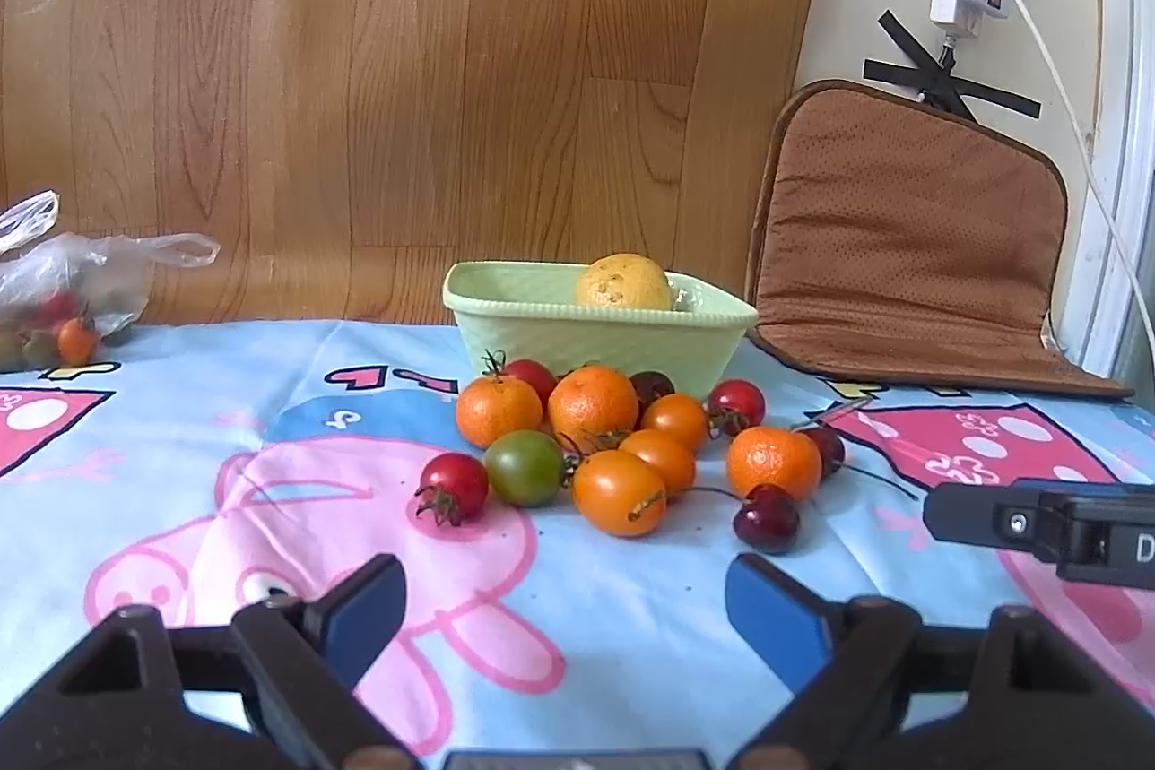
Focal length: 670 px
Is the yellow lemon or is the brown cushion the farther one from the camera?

brown cushion

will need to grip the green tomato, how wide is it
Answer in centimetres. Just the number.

2.9

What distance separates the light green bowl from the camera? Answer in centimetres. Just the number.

33.3

